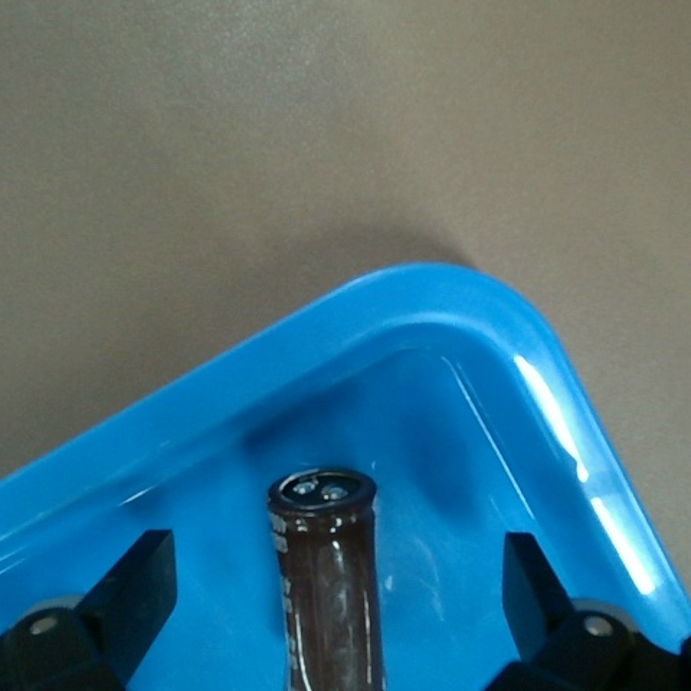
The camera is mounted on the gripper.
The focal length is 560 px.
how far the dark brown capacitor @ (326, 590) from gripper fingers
2.7 centimetres.

